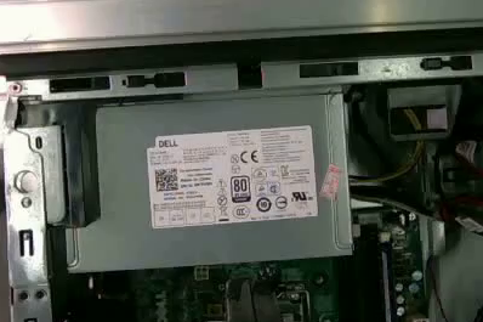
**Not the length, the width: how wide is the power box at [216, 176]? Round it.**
approx. 3 inches

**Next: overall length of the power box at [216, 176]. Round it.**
approx. 4 inches

